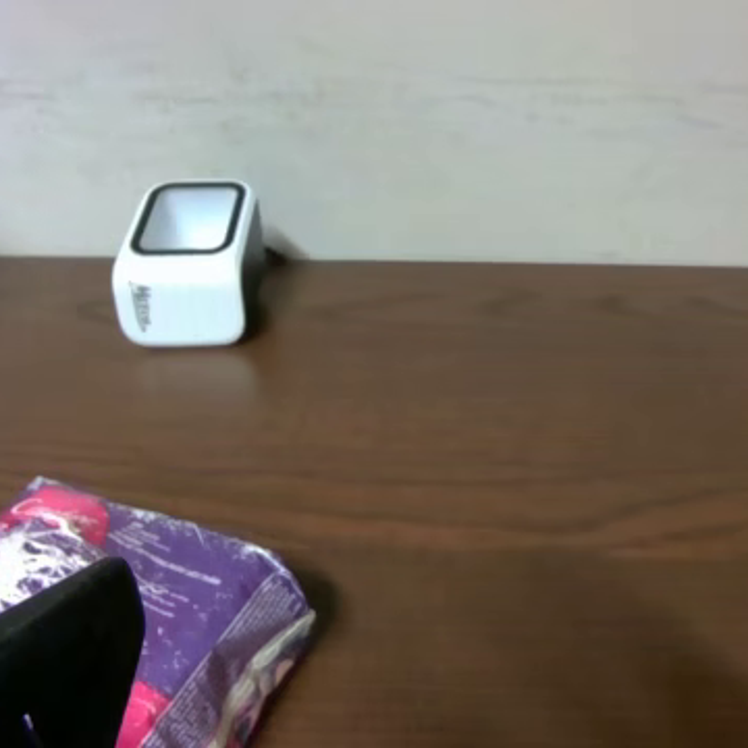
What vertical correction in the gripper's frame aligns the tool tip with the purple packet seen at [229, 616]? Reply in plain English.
Go 9.3cm down.
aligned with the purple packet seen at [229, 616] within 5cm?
No.
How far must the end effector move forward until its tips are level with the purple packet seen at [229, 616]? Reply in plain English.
Close to 9.4cm.
